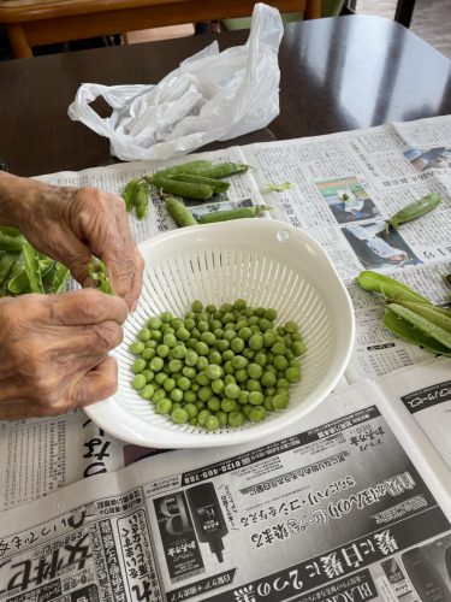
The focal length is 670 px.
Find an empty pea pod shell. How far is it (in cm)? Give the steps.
Location: (387, 287)
Opposite edges: (357, 276), (431, 304)
Apparent size = √((431 − 357)² + (304 − 276)²) = 79 px
Physical size ≈ 6.1 cm
Depth = focal length × physical size / apparent size = 670 × 6.1 / 79 = 51.7 cm
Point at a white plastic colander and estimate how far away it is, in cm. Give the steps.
Location: (227, 279)
Opposite edges: (100, 424), (324, 251)
Apparent size = √((324 − 100)² + (424 − 251)²) = 283 px
Physical size ≈ 21.3 cm
Depth = focal length × physical size / apparent size = 670 × 21.3 / 283 = 50.4 cm
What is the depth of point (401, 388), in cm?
46.0
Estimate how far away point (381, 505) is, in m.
0.408
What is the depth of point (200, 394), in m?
0.453
